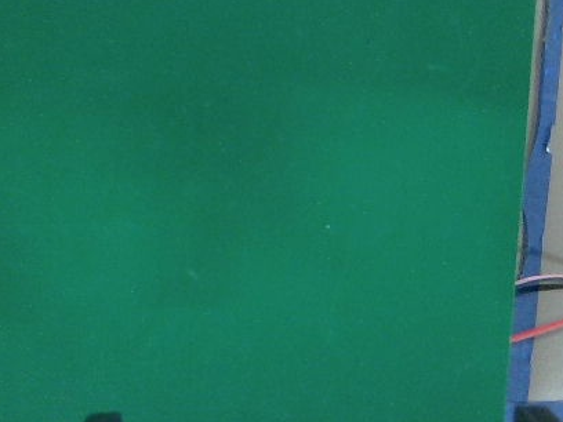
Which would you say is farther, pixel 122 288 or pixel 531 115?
pixel 531 115

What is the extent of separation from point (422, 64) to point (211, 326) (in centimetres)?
8.8

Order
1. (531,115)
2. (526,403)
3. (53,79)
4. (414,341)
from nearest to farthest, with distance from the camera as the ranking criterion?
(53,79)
(414,341)
(531,115)
(526,403)

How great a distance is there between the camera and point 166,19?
156mm

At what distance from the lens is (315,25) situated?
160 mm

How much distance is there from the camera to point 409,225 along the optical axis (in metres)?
0.17

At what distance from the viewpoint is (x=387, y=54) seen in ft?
0.54

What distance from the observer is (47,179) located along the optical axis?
15.9cm

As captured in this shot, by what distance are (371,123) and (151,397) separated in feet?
0.31

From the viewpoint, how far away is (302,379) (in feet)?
0.58

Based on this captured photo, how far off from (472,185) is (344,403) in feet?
0.23

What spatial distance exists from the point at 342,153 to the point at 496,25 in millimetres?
51

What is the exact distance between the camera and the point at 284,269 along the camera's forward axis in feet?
0.56

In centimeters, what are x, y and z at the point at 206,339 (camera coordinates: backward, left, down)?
(-17.2, 2.0, 3.4)

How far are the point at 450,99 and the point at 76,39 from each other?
9.5 centimetres

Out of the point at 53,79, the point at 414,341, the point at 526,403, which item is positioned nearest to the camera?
the point at 53,79

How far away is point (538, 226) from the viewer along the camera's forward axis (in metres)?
0.25

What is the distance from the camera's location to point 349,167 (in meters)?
0.17

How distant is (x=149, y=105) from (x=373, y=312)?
0.08m

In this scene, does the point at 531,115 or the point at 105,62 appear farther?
the point at 531,115

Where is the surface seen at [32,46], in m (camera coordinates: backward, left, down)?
(-0.153, 0.060, -0.040)

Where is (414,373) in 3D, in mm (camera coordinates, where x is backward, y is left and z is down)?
(-179, -37, 45)
